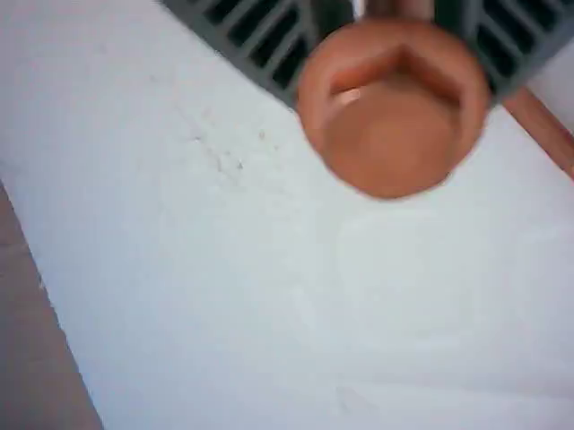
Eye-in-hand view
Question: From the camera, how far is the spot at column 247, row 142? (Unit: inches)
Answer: approx. 10.6 in

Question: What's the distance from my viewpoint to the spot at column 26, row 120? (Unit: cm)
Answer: approx. 26.6 cm

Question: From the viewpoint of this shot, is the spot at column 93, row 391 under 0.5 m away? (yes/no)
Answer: yes

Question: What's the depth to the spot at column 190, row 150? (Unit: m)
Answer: approx. 0.278 m

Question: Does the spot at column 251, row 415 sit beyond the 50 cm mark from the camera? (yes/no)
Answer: no

